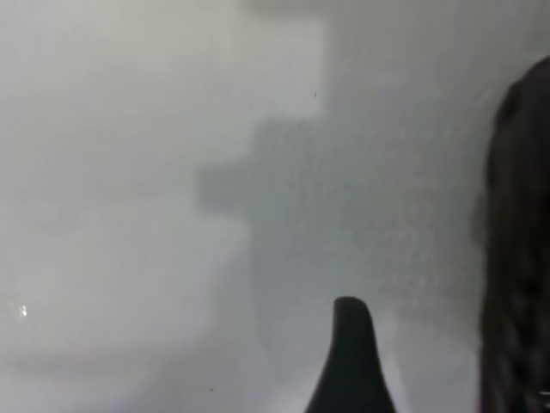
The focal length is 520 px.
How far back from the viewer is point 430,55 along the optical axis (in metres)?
0.202

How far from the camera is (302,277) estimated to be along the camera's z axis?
238 millimetres

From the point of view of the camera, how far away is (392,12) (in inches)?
7.77

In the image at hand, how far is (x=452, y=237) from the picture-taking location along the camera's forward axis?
22.6 cm

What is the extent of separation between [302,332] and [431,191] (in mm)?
88

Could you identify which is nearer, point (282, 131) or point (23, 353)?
point (282, 131)

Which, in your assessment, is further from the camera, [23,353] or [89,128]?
[23,353]

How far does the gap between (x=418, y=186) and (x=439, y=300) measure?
0.179 feet

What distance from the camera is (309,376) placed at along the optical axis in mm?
253

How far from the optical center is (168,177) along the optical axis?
0.228m

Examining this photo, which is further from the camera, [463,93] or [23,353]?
[23,353]

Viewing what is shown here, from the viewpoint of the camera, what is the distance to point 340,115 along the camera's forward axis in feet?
0.696

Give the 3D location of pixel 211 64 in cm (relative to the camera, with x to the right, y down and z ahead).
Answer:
(-2.7, -5.9, 21.0)

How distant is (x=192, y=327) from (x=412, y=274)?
105 millimetres

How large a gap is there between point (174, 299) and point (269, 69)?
11.4 cm

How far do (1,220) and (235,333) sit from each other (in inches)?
4.66

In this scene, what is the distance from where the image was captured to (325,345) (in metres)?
0.247

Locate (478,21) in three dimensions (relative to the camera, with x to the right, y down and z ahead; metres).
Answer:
(0.073, -0.070, 0.196)

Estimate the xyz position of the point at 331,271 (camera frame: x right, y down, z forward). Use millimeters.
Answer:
(23, 26, 235)

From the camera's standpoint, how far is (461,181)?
0.217 meters

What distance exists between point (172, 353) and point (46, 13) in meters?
0.159
